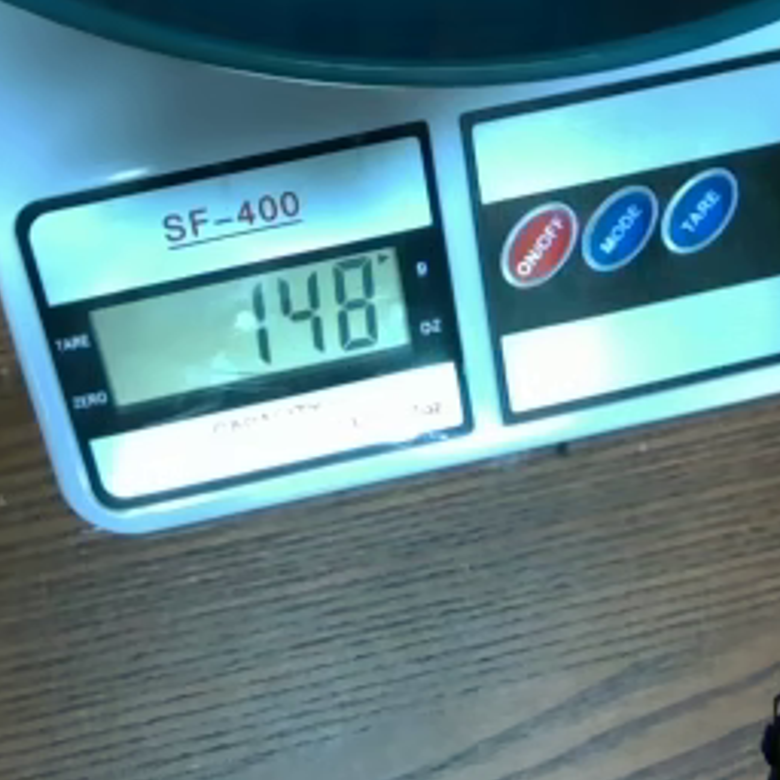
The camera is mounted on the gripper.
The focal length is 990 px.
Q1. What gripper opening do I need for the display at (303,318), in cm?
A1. The span of the display at (303,318) from edge to edge is 1.7 centimeters.

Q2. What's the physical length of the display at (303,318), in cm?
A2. At its longest, the display at (303,318) measures roughly 5.2 centimeters.

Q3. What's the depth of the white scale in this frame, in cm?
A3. From where the picture was taken, the white scale is about 17.1 centimeters away.

